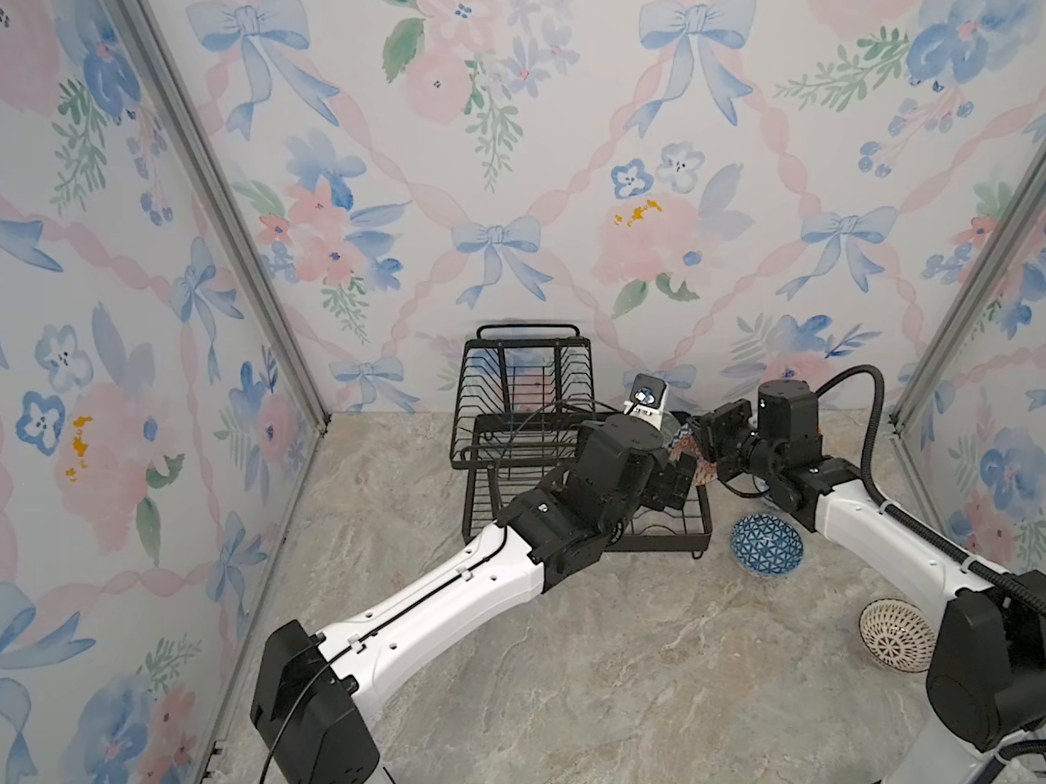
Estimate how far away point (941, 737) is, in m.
0.550
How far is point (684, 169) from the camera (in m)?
0.897
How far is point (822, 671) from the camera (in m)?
0.902
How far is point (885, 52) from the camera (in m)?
0.780
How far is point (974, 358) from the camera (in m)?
1.051
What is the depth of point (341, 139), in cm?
85.5
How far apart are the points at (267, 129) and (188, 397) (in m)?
0.386
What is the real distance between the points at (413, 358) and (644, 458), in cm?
73.6
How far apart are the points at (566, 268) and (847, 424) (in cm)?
64.0
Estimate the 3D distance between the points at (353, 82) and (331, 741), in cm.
81.8
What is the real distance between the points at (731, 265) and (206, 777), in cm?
109.1
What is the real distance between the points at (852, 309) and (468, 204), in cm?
67.5
